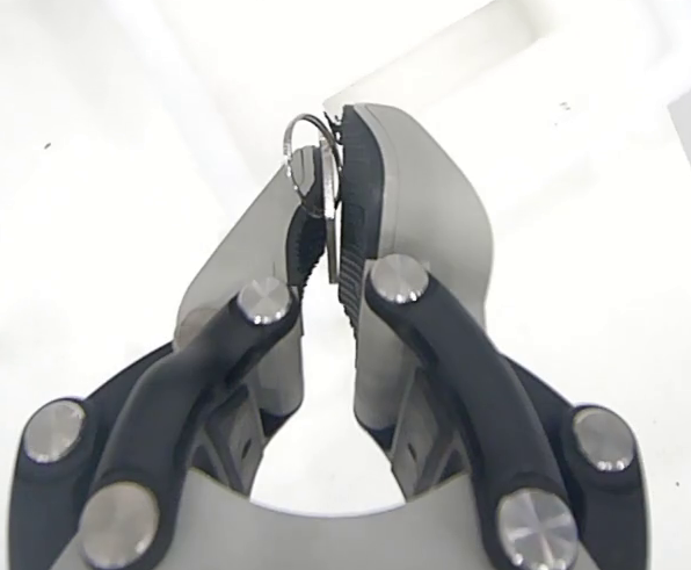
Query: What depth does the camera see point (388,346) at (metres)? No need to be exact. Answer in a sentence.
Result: Relative to the camera, point (388,346) sits at a depth of 0.09 metres.
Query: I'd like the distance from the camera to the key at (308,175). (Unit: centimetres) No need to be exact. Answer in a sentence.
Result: From the lens, the key at (308,175) is about 11 centimetres away.
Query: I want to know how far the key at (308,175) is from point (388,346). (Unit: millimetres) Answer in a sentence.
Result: The distance from the key at (308,175) to point (388,346) is 39 millimetres.
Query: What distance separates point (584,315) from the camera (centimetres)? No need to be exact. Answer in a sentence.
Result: In this image, the depth of point (584,315) is roughly 27 centimetres.
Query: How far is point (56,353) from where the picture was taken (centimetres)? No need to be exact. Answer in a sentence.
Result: From the viewpoint of this photo, point (56,353) is 24 centimetres away.
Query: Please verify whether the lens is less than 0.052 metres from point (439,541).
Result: No
